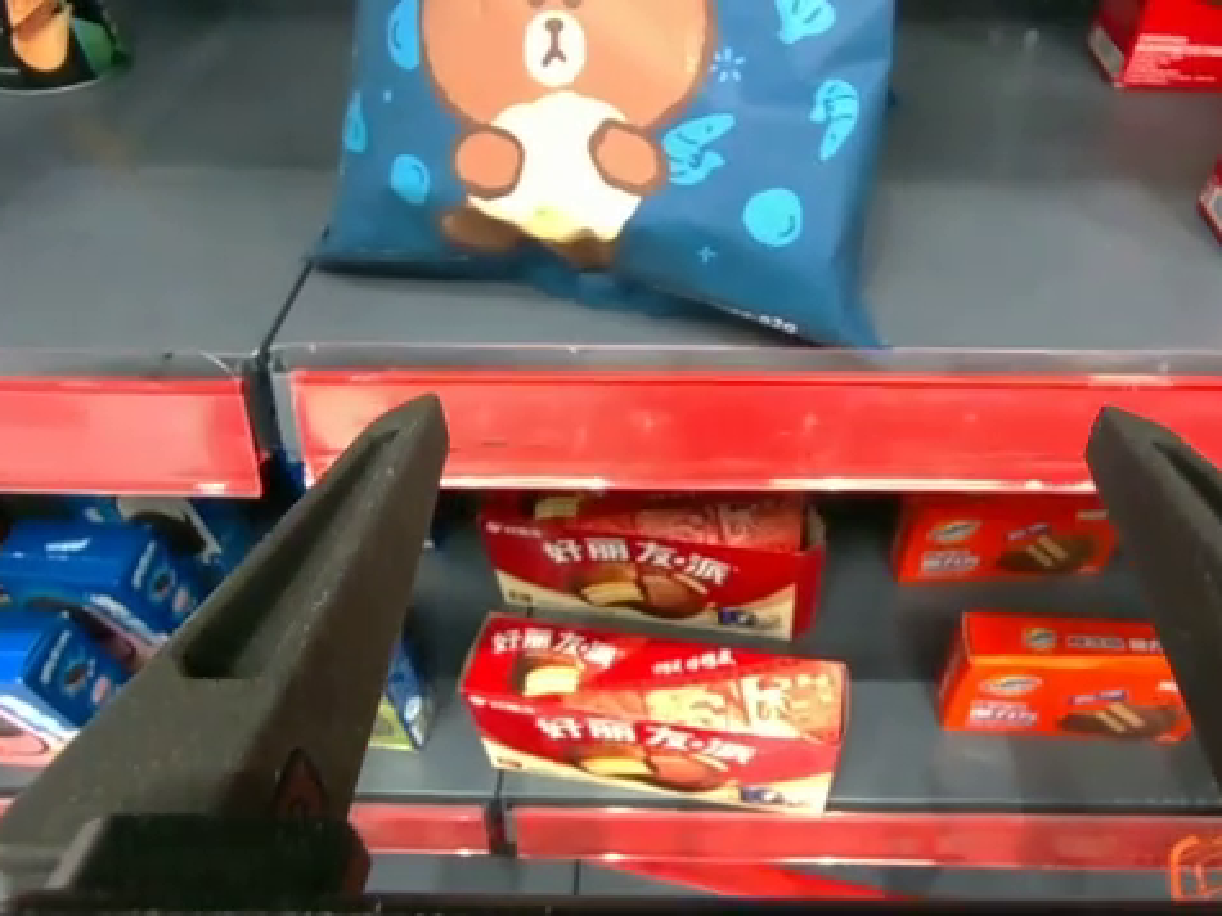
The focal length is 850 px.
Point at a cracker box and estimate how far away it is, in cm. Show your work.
Position in the image: (670, 719)
Endpoints: (461, 687), (840, 742)
Size in pixels = √((840 − 461)² + (742 − 687)²) = 383 px
Physical size ≈ 22.6 cm
Distance = focal length × physical size / size in pixels = 850 × 22.6 / 383 = 50.2 cm
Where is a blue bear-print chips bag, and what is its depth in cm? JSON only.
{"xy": [611, 142], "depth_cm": 22.3}
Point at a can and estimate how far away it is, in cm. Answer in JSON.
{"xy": [39, 37], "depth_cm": 37.4}
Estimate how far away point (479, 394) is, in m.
0.261
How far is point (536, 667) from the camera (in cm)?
50.8
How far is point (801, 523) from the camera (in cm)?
57.5
